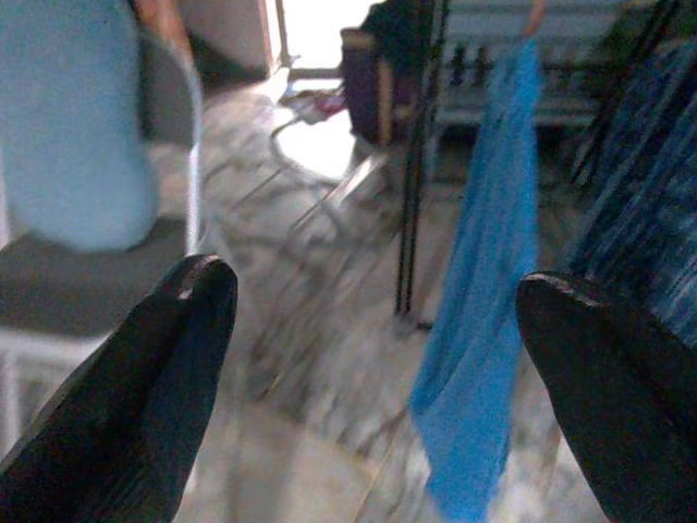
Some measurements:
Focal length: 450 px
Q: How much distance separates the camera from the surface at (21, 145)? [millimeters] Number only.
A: 761
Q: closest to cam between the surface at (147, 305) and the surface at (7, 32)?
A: surface at (147, 305)
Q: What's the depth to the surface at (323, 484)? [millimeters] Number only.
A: 864
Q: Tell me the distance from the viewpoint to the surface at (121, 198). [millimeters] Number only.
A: 761
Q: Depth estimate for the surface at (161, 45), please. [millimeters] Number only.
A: 741
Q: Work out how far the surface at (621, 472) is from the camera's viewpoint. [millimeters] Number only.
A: 70
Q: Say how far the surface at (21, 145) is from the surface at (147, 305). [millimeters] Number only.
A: 898
